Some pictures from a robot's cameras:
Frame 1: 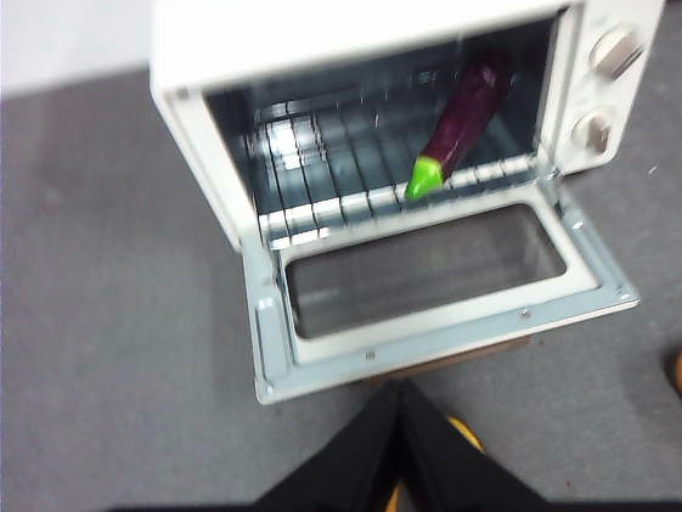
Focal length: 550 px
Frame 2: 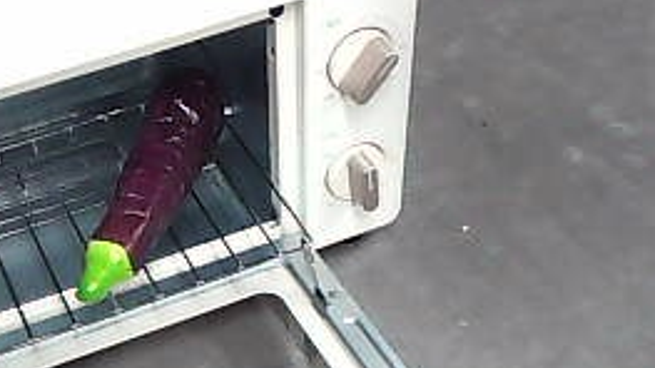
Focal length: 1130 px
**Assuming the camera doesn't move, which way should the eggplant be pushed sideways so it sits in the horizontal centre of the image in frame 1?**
left

